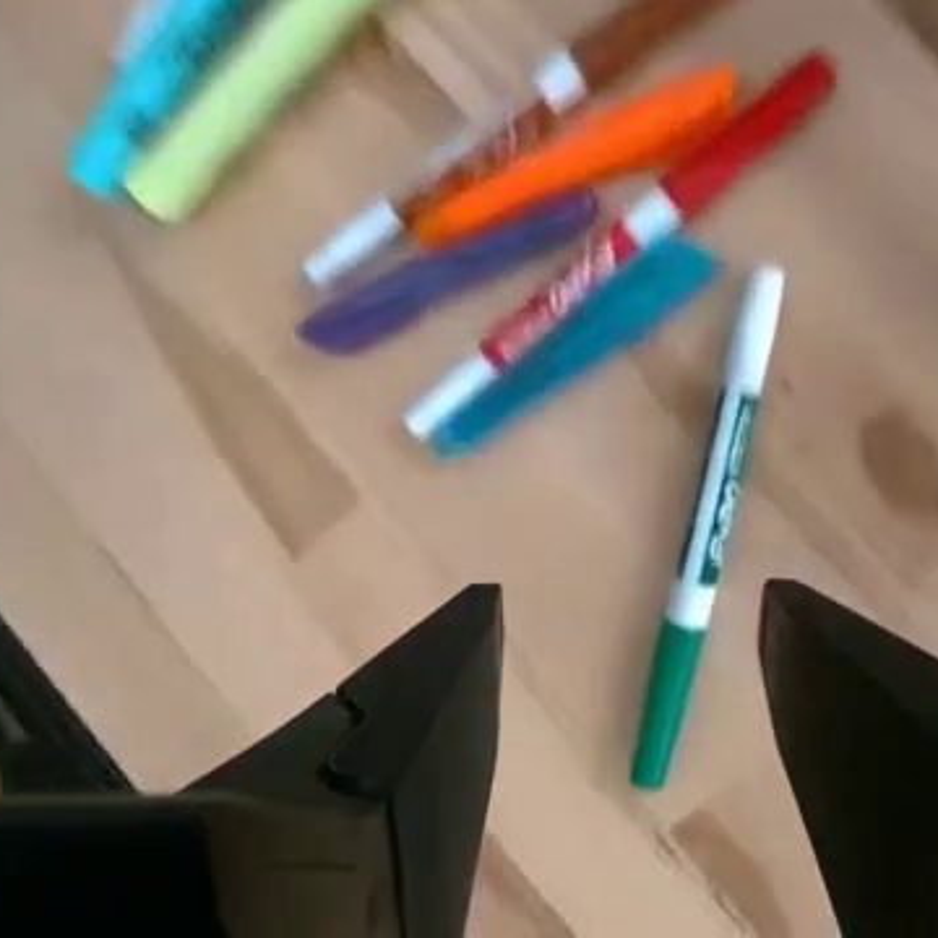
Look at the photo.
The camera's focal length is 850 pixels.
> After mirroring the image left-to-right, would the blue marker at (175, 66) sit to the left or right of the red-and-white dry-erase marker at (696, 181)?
right
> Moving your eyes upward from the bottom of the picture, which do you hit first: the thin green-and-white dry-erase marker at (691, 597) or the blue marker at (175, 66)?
the thin green-and-white dry-erase marker
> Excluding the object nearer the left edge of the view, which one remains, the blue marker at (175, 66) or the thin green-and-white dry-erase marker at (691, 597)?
the thin green-and-white dry-erase marker
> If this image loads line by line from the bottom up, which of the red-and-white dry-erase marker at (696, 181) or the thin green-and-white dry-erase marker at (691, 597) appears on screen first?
the thin green-and-white dry-erase marker
